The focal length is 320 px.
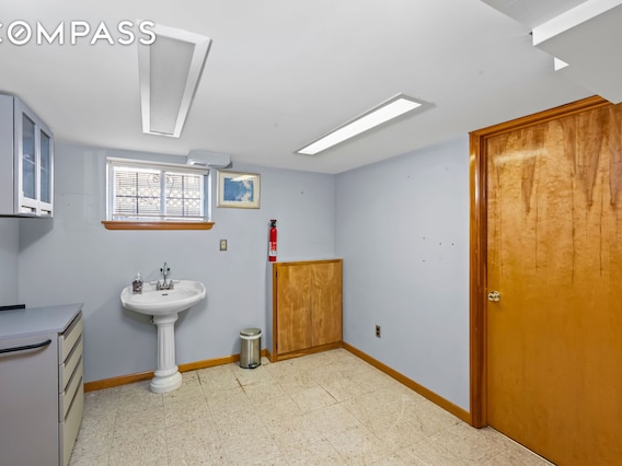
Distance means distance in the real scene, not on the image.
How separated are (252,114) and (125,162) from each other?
172 centimetres

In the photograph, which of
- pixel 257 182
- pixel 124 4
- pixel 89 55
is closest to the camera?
pixel 124 4

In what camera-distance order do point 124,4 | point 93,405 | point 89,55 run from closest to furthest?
point 124,4
point 89,55
point 93,405

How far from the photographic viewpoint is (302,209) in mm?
3894

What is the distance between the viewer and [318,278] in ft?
12.4

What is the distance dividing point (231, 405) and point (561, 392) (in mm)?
2355

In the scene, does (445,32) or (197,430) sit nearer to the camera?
(445,32)

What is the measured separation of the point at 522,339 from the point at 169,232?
311 cm

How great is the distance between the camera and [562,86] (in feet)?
5.36

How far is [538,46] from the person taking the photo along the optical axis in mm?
819

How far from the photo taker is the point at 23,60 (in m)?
1.38

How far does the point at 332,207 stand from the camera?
4.12m

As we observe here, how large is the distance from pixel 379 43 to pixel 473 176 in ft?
4.99

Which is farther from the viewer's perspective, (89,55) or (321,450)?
(321,450)

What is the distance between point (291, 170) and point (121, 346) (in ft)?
8.29

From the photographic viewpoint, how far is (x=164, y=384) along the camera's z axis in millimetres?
2878

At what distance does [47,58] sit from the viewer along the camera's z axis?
1.36m

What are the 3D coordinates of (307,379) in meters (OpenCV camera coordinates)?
(-0.04, 1.44, 3.14)

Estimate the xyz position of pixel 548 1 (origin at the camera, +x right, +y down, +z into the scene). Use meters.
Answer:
(0.53, -0.52, 0.72)

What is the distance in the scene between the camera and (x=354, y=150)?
2.91 metres

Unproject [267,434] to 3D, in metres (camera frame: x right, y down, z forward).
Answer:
(-0.31, 1.45, 2.30)

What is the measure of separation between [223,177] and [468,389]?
117 inches

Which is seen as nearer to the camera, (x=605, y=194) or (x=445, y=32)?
(x=445, y=32)
